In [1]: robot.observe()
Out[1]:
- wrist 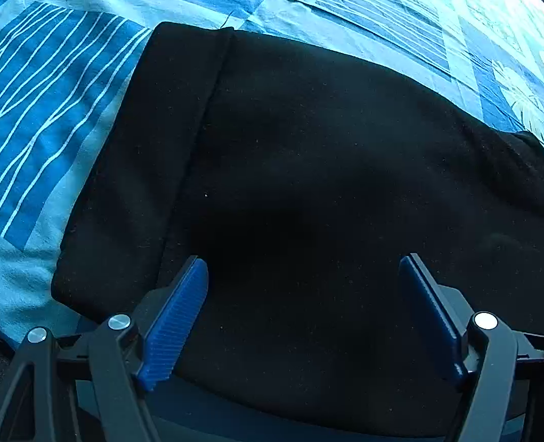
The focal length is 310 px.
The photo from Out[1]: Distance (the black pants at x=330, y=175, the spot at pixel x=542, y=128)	331 millimetres
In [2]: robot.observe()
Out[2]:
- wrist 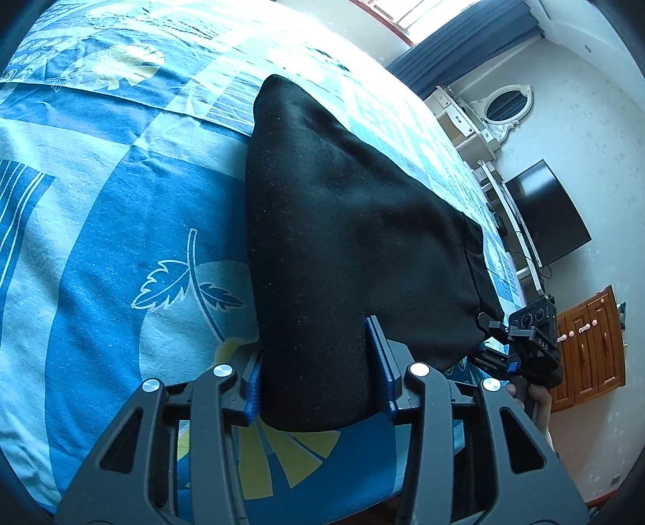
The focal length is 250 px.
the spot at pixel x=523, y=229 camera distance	1435 millimetres
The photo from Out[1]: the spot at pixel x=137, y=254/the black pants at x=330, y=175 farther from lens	the black pants at x=330, y=175
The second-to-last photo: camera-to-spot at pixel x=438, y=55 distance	238 millimetres
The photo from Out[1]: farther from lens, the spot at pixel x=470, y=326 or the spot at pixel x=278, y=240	the spot at pixel x=278, y=240
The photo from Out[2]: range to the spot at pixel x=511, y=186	1626 millimetres
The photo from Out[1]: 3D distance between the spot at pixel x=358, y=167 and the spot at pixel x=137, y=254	112 millimetres
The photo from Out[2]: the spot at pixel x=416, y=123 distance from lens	692 millimetres
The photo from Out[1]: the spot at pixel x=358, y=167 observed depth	152 millimetres
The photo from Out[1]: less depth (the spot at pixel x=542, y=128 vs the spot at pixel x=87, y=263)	the spot at pixel x=87, y=263
